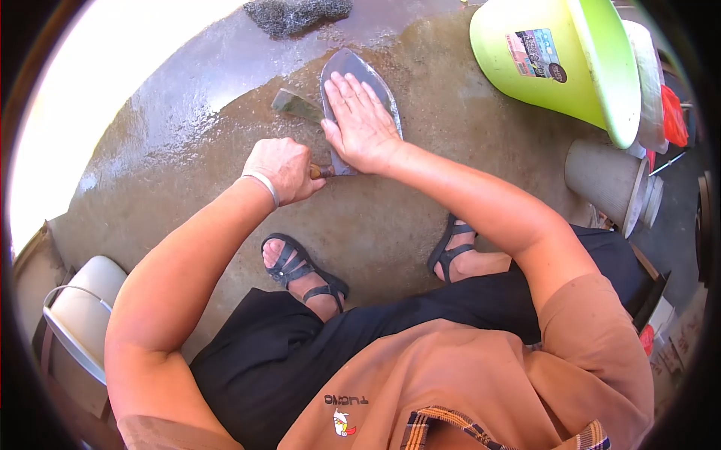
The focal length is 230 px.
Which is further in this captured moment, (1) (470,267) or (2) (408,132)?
(1) (470,267)

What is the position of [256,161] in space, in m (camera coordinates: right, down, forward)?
(-0.133, -0.084, 0.257)

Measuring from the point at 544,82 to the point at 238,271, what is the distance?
0.690 m

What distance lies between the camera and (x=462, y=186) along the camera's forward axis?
0.249 metres

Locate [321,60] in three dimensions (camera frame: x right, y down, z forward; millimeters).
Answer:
(-70, -285, 308)

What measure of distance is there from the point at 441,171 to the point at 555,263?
16.9cm

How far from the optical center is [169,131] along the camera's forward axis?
0.934 ft

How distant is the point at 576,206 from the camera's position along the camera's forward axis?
61.7 centimetres

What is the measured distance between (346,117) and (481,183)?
0.649 feet

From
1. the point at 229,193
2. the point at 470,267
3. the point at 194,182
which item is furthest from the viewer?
the point at 470,267

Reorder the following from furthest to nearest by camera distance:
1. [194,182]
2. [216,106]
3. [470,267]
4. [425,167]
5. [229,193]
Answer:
[470,267] > [194,182] > [216,106] > [425,167] > [229,193]

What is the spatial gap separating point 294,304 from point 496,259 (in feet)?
1.252

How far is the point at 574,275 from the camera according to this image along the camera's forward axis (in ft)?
0.479

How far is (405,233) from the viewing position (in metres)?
0.507

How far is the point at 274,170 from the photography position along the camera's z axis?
26.2cm

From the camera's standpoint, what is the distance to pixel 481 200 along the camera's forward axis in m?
0.240

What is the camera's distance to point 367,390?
169 millimetres

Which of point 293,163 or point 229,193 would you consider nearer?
point 229,193

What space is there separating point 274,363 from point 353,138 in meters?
0.283

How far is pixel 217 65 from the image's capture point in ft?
0.860

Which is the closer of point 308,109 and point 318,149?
point 308,109

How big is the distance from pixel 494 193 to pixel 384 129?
6.66 inches

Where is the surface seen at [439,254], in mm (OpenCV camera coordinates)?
(183, 60, 525)
